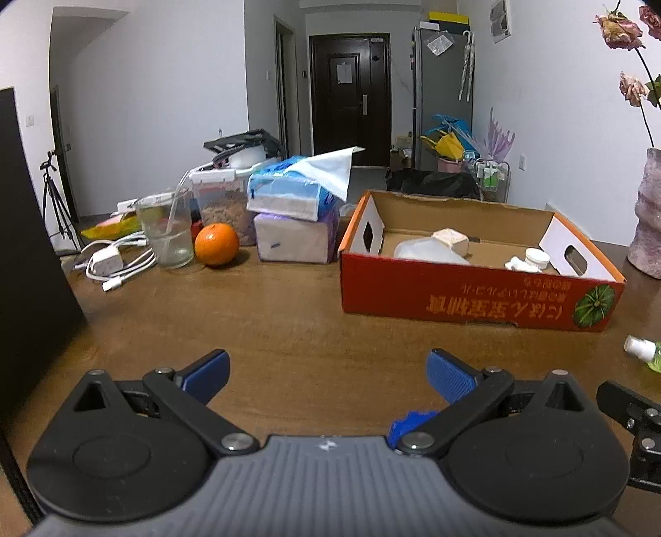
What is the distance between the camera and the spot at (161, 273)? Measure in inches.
15.9 inches
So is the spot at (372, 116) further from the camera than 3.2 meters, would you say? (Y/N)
Y
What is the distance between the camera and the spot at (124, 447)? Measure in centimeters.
4.8 centimeters
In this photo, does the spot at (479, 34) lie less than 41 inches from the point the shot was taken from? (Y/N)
N
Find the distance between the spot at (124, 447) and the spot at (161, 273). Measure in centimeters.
41.1 centimeters
